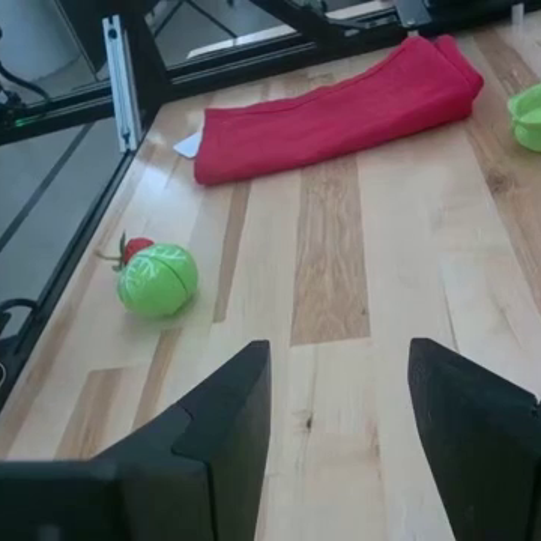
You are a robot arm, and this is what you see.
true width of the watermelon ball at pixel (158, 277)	4.7 centimeters
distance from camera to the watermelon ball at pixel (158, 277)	29.8 centimeters
